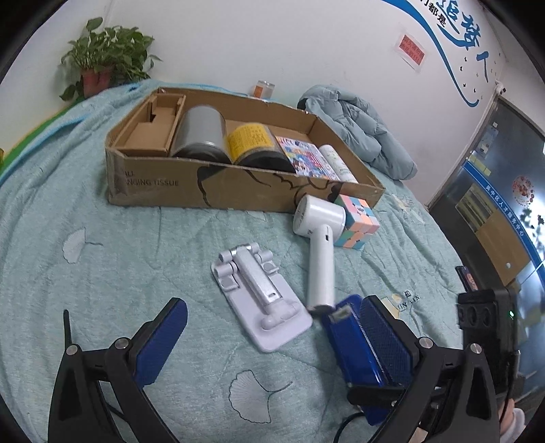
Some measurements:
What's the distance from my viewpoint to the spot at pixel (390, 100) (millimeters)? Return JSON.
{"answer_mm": 1001}
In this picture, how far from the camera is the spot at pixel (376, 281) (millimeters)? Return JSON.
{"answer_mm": 280}
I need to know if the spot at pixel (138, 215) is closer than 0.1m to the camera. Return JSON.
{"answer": false}
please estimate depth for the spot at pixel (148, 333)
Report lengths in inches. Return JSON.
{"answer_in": 2.7}
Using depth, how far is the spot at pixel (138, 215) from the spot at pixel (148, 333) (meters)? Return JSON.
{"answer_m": 0.200}
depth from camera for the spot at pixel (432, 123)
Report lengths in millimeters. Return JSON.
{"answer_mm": 1177}
